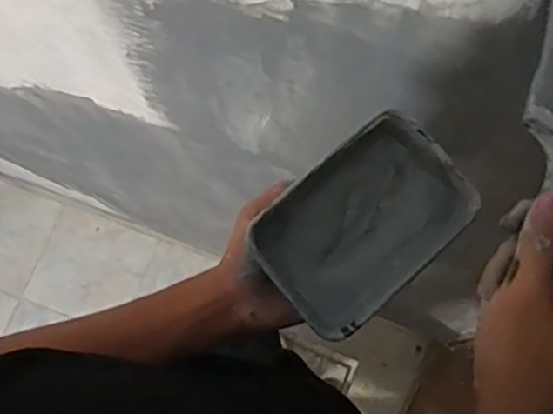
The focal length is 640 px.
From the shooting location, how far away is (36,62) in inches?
37.24

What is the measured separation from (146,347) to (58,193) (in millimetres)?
1974

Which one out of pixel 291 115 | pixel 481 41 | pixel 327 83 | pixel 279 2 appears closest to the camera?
pixel 481 41

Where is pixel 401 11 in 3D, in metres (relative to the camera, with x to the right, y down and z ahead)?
(0.093, -0.144, 0.471)

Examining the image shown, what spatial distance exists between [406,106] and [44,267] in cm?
236.4

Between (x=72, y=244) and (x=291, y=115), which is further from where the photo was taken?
(x=72, y=244)

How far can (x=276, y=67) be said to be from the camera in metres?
0.633

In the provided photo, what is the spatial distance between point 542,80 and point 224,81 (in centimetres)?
43.2

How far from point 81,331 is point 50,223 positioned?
89.81 inches

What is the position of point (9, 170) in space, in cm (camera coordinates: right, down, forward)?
(-95.8, -13.3, 234.7)

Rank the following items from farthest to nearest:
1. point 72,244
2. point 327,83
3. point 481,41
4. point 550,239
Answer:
point 72,244 > point 327,83 > point 481,41 > point 550,239

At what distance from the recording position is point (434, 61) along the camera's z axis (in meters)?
0.526

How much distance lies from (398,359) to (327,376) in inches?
30.96

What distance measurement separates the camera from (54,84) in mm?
1015

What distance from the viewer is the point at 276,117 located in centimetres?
78.0

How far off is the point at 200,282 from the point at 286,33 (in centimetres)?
22.7

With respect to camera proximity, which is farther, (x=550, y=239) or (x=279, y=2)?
(x=279, y=2)

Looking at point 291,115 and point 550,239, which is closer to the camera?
point 550,239

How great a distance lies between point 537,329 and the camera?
35.0cm

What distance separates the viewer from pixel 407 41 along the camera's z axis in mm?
509

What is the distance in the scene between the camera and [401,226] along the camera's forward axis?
21.12 inches

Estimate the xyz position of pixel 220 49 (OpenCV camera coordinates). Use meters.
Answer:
(-0.055, -0.156, 0.637)

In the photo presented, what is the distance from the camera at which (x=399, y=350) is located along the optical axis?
88.97 inches
